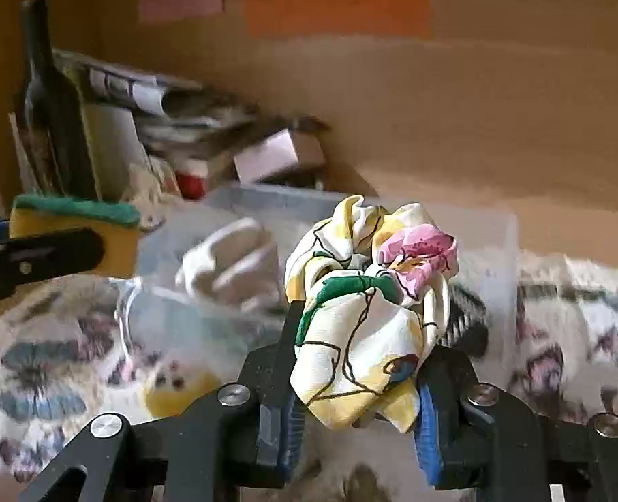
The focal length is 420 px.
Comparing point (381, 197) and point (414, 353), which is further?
point (381, 197)

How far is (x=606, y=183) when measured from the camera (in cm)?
34.9

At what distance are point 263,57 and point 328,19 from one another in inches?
3.63

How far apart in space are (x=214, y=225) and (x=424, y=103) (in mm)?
239

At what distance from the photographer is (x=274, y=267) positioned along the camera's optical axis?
0.29 metres

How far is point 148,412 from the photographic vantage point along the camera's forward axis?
252 mm

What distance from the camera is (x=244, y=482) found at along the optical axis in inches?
2.88

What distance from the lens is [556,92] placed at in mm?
331

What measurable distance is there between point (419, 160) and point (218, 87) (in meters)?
0.26

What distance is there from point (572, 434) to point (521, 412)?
1.2cm

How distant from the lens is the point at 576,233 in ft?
1.28

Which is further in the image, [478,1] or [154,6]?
[154,6]

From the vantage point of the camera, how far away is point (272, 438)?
0.250 ft

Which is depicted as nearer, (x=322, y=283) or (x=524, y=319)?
(x=322, y=283)

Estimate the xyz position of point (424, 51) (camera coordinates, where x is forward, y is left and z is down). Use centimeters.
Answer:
(36.9, -11.1, -19.6)

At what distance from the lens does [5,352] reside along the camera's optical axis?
0.28 m

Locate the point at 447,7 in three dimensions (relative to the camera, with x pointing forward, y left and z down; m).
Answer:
(0.336, -0.128, -0.231)

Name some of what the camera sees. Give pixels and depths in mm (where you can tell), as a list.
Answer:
- crumpled floral scrunchie (372, 315): 93 mm
- dark bottle (48, 110): 339 mm
- clear plastic box (495, 240)
